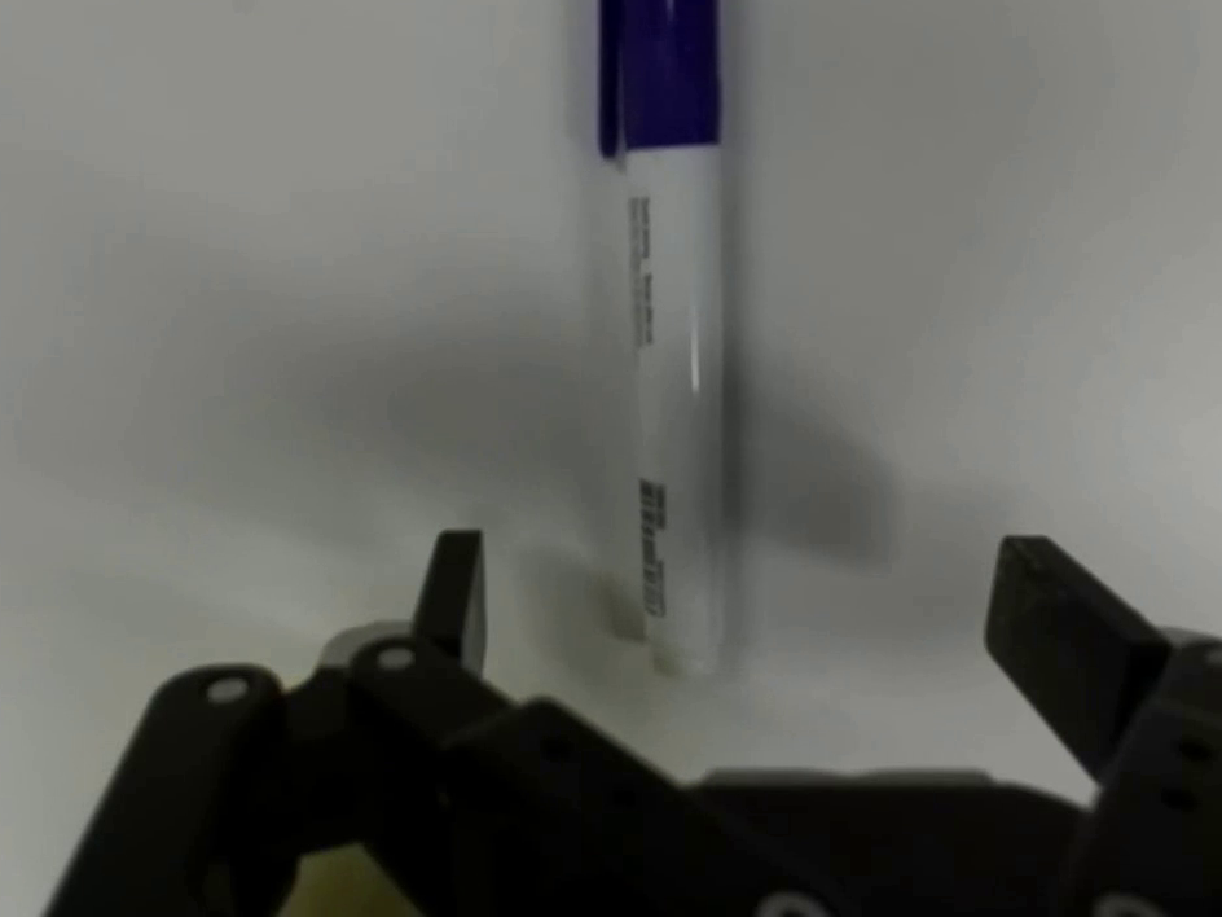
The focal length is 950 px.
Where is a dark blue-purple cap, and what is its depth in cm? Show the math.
Location: (655, 60)
Endpoints: (599, 71), (719, 71)
Span in the image = 719 - 599 = 120 px
Actual span ~ 1.9 cm
Distance from the camera = focal length * actual span / span in the image = 950 * 1.9 / 120 = 15.0 cm
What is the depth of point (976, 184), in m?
0.162
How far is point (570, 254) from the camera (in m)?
0.166
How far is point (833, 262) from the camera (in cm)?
16.6
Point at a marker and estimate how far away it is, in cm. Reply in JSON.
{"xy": [678, 174], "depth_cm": 14.9}
